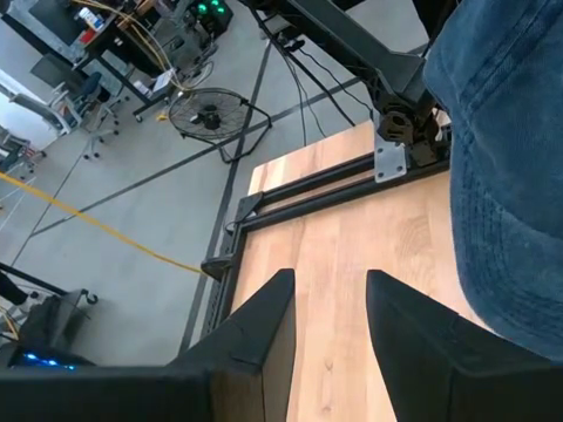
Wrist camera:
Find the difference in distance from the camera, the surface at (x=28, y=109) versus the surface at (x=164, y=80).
Around 0.74 m.
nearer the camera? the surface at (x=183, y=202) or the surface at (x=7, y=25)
The surface at (x=183, y=202).
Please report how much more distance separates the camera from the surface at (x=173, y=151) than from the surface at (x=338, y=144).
Around 2.83 m.
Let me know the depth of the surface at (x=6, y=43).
Around 4.84 m.
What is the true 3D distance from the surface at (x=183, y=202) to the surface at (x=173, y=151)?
Around 0.87 m.
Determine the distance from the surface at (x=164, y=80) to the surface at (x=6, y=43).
Around 2.21 m.
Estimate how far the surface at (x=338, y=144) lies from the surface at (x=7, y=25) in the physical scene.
Around 5.75 m.
